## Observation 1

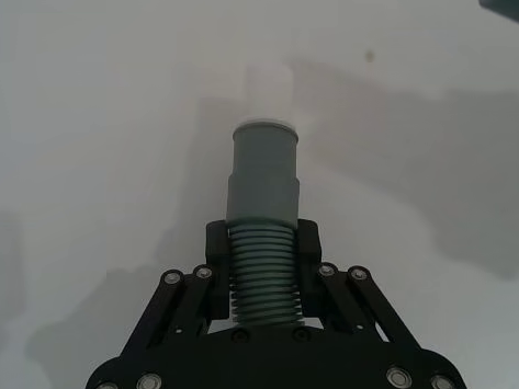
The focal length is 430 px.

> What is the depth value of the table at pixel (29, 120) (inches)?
8.1
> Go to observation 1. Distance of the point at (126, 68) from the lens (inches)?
8.8
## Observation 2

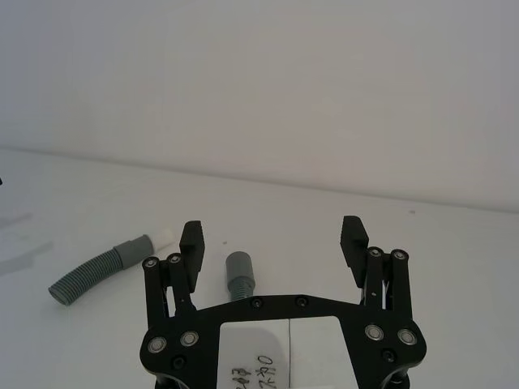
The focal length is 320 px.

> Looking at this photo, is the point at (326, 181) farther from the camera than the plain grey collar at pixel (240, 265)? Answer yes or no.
Yes
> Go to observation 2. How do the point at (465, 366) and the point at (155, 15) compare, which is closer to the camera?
point at (465, 366)
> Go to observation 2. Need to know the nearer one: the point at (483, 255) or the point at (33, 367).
point at (33, 367)
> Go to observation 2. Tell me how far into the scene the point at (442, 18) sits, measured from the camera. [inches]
13.9
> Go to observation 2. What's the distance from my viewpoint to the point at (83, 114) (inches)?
20.5
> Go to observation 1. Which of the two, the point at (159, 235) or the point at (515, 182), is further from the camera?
point at (515, 182)
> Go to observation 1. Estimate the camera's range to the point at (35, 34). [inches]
8.7
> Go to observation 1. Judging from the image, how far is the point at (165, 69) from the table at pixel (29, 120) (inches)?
2.8
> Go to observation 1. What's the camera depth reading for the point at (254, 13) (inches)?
9.7
